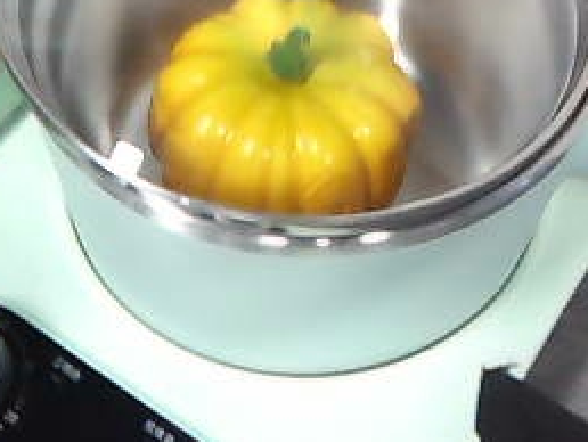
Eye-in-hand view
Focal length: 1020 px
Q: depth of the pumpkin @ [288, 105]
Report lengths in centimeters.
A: approx. 29.1 cm
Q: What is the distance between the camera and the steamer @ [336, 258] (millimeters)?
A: approx. 237 mm
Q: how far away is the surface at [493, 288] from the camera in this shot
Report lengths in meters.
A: approx. 0.313 m
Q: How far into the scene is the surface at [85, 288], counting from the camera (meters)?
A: approx. 0.317 m
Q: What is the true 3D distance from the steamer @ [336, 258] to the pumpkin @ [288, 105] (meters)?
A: approx. 0.069 m
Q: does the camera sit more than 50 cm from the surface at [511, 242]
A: no
